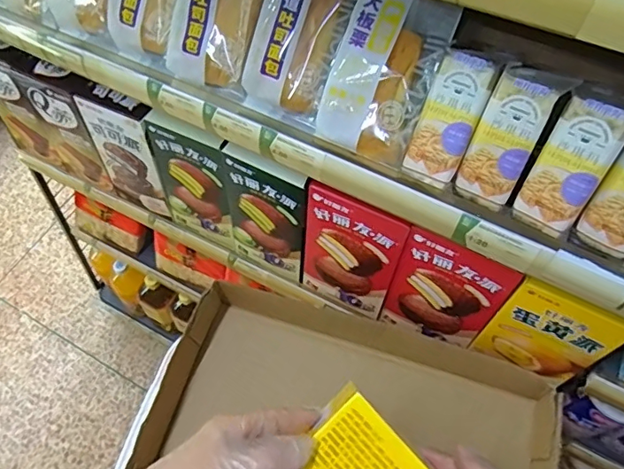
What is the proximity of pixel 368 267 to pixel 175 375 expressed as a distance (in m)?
0.260

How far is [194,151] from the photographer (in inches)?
24.20

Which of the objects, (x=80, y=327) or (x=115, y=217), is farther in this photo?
(x=80, y=327)

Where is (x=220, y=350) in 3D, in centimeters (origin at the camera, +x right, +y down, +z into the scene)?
(-11.9, 14.8, 65.9)

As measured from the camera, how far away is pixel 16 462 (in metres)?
1.215

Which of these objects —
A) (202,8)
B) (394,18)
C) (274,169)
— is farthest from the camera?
(274,169)

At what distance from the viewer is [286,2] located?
0.459 metres

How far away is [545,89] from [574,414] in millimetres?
453

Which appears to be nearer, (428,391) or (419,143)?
(419,143)

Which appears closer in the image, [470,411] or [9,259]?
[470,411]

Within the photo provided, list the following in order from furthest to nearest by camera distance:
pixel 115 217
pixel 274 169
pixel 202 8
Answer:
pixel 115 217 > pixel 274 169 > pixel 202 8

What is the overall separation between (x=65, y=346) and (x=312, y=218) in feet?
3.466

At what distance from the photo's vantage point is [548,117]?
0.405 meters

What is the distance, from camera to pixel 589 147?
1.291ft

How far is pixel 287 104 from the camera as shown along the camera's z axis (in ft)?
1.606

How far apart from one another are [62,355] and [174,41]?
111.3 centimetres

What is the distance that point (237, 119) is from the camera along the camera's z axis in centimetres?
51.4

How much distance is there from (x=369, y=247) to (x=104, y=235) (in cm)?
67.7

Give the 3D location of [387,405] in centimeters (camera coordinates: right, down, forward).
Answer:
(9.0, 20.6, 63.5)

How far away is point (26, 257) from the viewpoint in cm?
147.5

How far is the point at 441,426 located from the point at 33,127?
717 millimetres

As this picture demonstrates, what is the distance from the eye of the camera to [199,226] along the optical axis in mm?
761

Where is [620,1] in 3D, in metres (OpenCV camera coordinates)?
(0.183, -0.139, 0.303)
